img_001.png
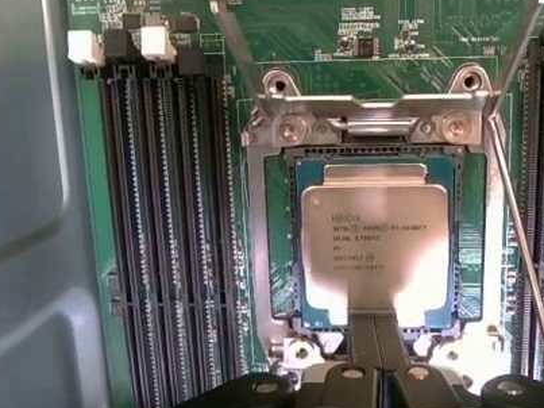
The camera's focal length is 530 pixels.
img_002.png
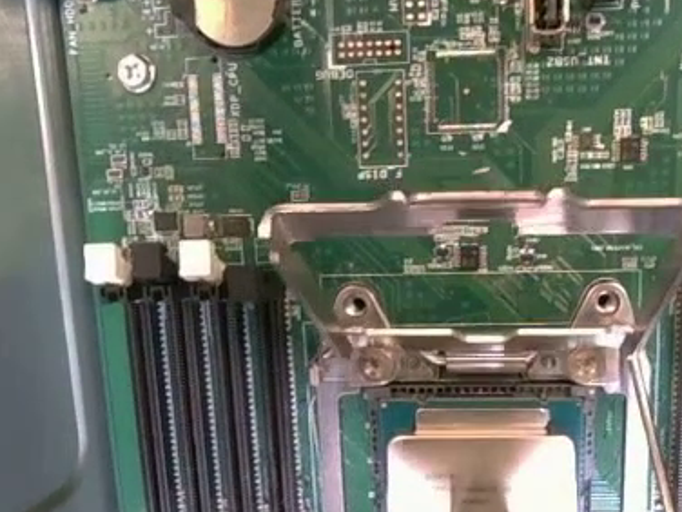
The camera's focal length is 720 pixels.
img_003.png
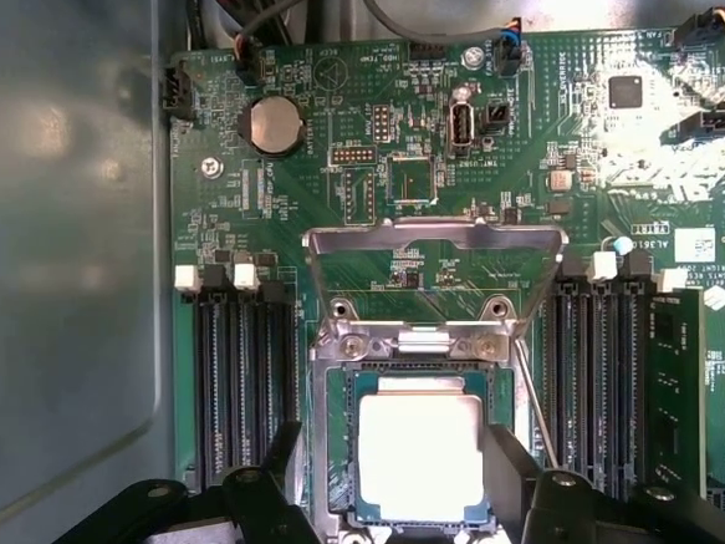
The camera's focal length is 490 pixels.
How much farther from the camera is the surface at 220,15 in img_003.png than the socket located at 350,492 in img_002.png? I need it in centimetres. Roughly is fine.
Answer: 3 centimetres
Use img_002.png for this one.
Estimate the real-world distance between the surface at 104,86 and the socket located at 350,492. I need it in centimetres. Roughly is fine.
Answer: 11 centimetres
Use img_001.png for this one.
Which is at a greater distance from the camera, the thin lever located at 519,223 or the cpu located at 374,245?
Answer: the cpu
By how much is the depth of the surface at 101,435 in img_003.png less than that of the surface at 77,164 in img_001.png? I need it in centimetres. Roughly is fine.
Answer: 3 centimetres
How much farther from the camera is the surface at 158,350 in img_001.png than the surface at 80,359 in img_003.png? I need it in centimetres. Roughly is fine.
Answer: 5 centimetres
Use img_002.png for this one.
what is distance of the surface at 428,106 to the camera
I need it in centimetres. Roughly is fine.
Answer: 16 centimetres
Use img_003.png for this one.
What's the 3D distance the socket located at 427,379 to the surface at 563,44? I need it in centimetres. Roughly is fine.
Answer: 13 centimetres
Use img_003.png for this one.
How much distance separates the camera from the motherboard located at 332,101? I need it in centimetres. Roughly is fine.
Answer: 18 centimetres
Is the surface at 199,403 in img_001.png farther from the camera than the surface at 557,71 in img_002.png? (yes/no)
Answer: no
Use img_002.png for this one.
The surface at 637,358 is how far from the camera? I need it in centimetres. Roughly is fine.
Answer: 14 centimetres
